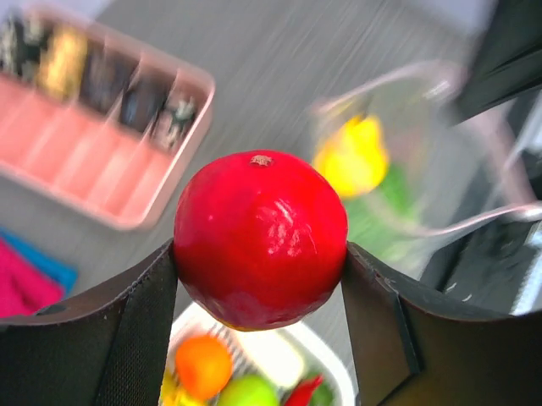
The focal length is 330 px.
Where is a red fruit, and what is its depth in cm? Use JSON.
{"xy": [260, 230], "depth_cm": 11.2}
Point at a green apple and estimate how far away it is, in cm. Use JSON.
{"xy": [249, 389], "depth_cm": 40.6}
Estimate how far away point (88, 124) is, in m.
0.479
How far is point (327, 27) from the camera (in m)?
0.605
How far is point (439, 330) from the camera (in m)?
0.065
